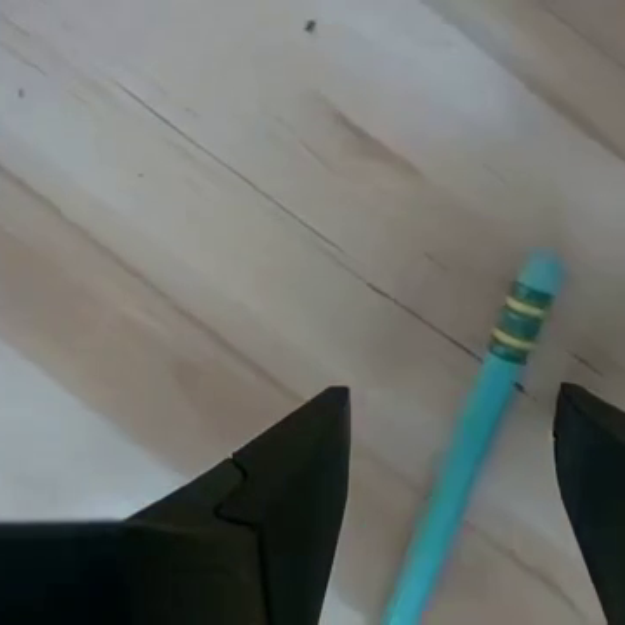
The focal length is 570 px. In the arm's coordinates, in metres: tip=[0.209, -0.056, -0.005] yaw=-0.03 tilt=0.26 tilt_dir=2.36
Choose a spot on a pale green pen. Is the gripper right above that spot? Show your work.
Pale green pen: pixel (490, 391)
Where the gripper would land: (453, 408)
Gap right in the image: about 0.007 m
Gap up in the image: about 0.004 m
Image right, in the arm's axes = (cos(yaw), sin(yaw)) = (cos(-0.03), sin(-0.03)) = (1.000, -0.030)
Image up, in the arm's axes = (-sin(yaw), cos(yaw)) = (0.030, 1.000)
Move = gap right * image right + gap up * image up = 0.007 * (1.000, -0.030) + 0.004 * (0.030, 1.000) = (0.007, 0.004) m
Goal = tip + move = (0.209, -0.056) + (0.007, 0.004) = (0.216, -0.052) m
Length of the move = sqrt(0.007^2 + 0.004^2) = 0.008 m
Lined up (within 0.02 m)? 0.008 < 0.02, so yes
